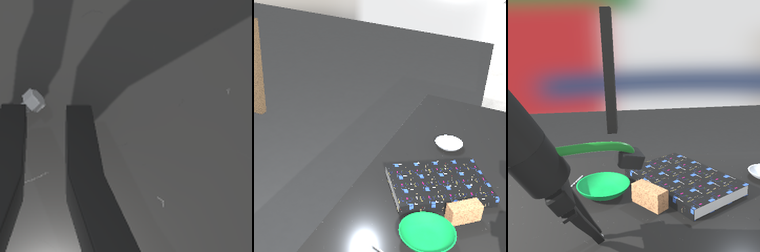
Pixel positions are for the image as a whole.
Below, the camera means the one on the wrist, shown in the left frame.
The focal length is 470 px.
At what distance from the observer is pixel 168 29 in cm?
14.0

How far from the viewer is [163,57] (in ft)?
0.468

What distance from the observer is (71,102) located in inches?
5.83

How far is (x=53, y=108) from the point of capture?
149 mm

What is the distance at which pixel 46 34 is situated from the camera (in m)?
0.141

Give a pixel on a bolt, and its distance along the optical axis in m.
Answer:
(33,105), 0.142 m

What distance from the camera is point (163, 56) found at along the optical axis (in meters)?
0.142
